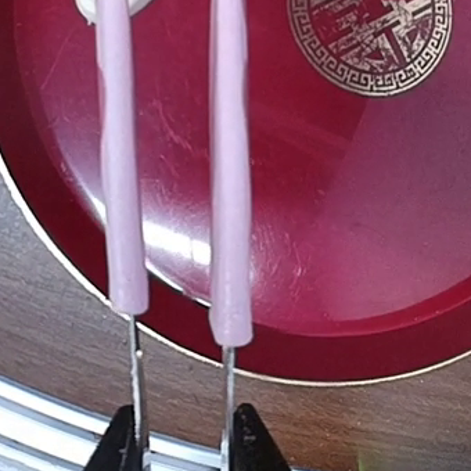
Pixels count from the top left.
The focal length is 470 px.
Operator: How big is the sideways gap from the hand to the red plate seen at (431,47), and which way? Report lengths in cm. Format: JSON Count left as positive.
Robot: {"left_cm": -9.9}
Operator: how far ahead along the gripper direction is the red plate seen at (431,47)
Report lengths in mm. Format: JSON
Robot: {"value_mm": 109}
